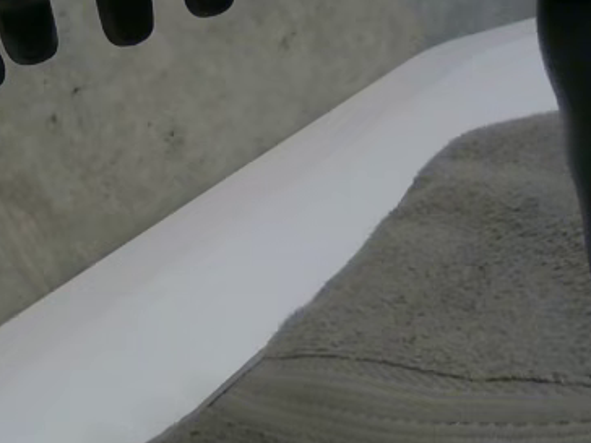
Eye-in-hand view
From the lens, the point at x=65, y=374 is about 16.7 inches away.
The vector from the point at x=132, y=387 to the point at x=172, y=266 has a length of 7.2 inches.
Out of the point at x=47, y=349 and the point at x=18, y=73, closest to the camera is the point at x=47, y=349.
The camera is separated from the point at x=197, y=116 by 29.2 inches.
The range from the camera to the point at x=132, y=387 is 14.4 inches.
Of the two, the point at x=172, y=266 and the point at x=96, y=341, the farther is the point at x=172, y=266.
